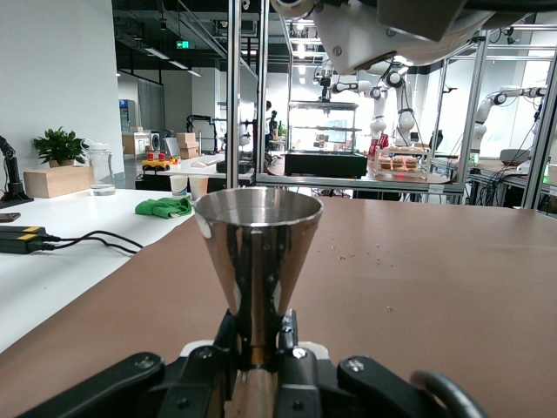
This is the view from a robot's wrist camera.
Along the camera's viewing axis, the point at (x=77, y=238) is 74.9 cm out.
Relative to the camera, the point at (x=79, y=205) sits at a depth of 111.3 cm.
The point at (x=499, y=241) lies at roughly 86.9 cm from the camera.
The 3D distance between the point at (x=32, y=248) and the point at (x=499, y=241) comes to 110.0 cm.
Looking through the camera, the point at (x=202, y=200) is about 13.1 cm away.
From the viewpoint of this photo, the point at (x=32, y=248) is 70.0 cm away.
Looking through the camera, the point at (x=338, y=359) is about 39.4 cm away.
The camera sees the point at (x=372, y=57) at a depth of 28.2 cm.
